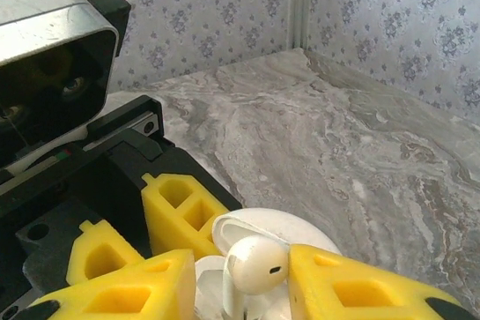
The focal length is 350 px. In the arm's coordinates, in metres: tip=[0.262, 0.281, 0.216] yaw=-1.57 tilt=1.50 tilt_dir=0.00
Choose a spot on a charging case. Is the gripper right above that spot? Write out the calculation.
Charging case: pixel (281, 226)
Going straight down, the gripper lands at: (242, 263)
Error right in the picture ≈ 0.012 m
Error up in the picture ≈ 0.013 m
Picture right, in the arm's axes = (cos(yaw), sin(yaw)) = (cos(-1.57), sin(-1.57)) = (0.001, -1.000)
Picture up, in the arm's axes = (-sin(yaw), cos(yaw)) = (1.000, 0.001)
Move = error right × picture right + error up × picture up = 0.012 × (0.001, -1.000) + 0.013 × (1.000, 0.001) = (0.013, -0.012) m
New position = tip + move = (0.262, 0.281) + (0.013, -0.012) = (0.275, 0.269) m
Distance to move = √(0.013² + (-0.012)²) = 0.018 m
Lined up (within 0.02 m)? 0.018 < 0.02, so yes
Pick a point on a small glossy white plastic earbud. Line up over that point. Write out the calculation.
Small glossy white plastic earbud: pixel (255, 267)
Going straight down, the gripper lands at: (242, 263)
Error right in the picture ≈ 0.003 m
Error up in the picture ≈ -0.008 m
Picture right, in the arm's axes = (cos(yaw), sin(yaw)) = (cos(-1.57), sin(-1.57)) = (0.001, -1.000)
Picture up, in the arm's axes = (-sin(yaw), cos(yaw)) = (1.000, 0.001)
Move = error right × picture right + error up × picture up = 0.003 × (0.001, -1.000) + (-0.008) × (1.000, 0.001) = (-0.008, -0.003) m
New position = tip + move = (0.262, 0.281) + (-0.008, -0.003) = (0.254, 0.278) m
Distance to move = √((-0.008)² + (-0.003)²) = 0.009 m
Lined up before the move (within 0.02 m)? 0.009 < 0.02, so yes
